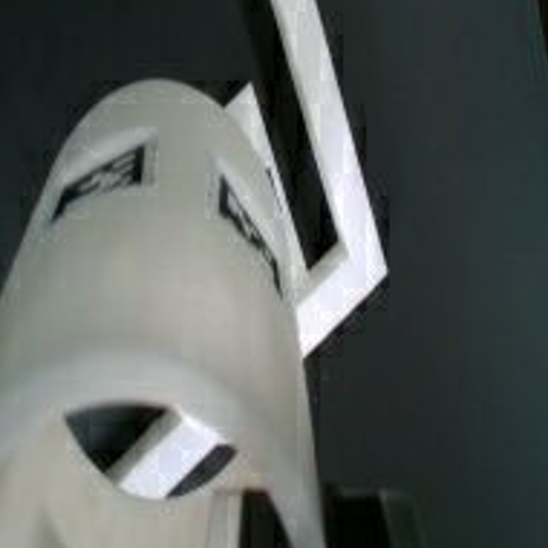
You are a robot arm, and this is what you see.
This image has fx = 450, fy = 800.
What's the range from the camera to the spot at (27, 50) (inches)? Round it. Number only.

12

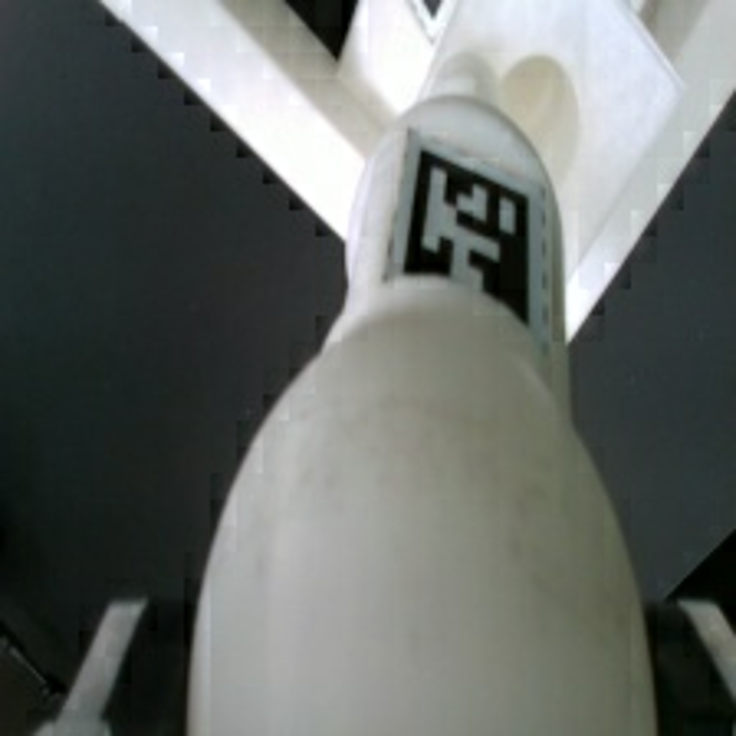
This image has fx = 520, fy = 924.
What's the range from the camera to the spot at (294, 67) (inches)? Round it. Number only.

7

